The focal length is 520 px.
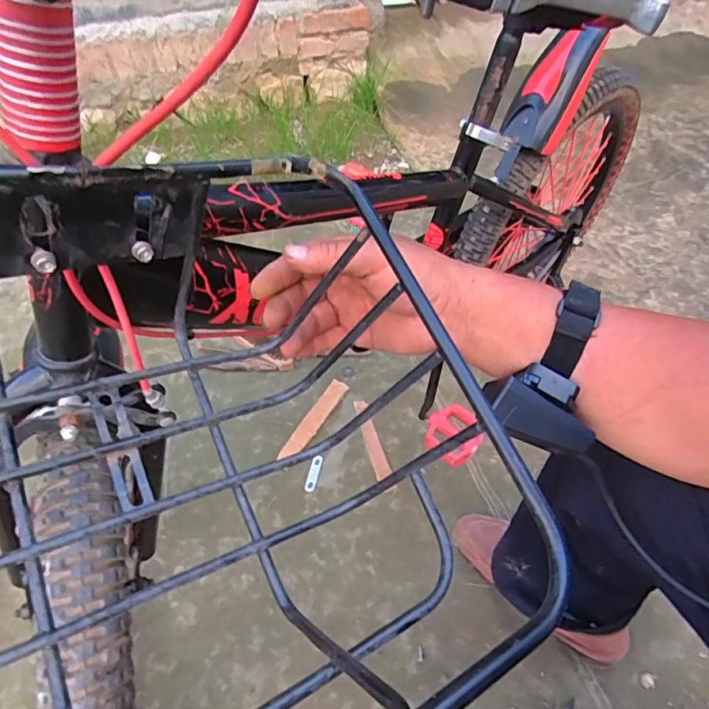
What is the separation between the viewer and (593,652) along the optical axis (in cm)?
67.0

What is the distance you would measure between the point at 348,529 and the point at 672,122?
165.1 centimetres

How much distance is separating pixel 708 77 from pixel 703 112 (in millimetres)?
201

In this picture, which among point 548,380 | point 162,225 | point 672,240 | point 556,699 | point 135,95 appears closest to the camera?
point 162,225

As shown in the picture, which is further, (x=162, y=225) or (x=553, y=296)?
(x=553, y=296)

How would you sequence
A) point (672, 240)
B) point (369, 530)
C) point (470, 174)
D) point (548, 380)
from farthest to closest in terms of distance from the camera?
point (672, 240), point (369, 530), point (470, 174), point (548, 380)

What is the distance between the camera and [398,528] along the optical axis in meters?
0.81

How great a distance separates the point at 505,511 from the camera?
82.9 cm

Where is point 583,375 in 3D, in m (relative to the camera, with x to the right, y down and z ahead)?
(0.146, 0.014, 0.328)

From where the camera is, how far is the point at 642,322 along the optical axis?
1.068ft

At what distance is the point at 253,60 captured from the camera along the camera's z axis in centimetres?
173.7

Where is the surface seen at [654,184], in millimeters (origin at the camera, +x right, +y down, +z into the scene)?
(824, -465, 1398)

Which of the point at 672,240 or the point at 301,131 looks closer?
the point at 672,240

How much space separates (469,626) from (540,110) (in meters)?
0.70

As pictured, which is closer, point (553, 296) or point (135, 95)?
point (553, 296)

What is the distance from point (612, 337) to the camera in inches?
12.77

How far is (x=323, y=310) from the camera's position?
0.38 m

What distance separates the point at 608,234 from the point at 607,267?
0.402ft

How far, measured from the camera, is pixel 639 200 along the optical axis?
1.37 m

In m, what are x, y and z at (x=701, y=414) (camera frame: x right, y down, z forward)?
(0.206, 0.036, 0.304)

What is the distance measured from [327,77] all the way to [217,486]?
6.025 feet

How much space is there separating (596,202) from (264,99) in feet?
4.21

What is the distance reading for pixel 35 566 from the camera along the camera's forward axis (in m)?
0.24
